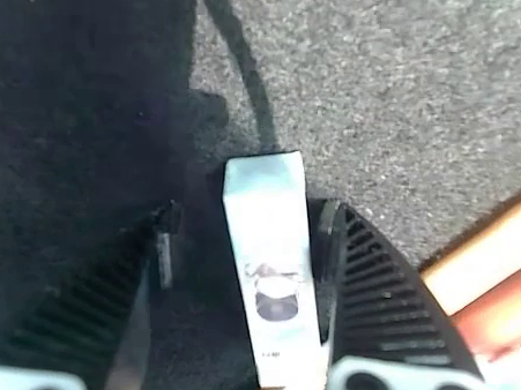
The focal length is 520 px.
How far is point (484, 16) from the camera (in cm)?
11.0
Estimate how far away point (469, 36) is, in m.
0.112
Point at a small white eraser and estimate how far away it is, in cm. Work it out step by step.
Position in the image: (266, 208)
Endpoints: (238, 273), (309, 267)
Size in the image = √((309 - 238)² + (273 - 267)²) = 71 px
Actual size ≈ 1.7 cm
Distance from the camera = focal length × actual size / size in the image = 520 × 1.7 / 71 = 12.5 cm
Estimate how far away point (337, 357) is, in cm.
8.2
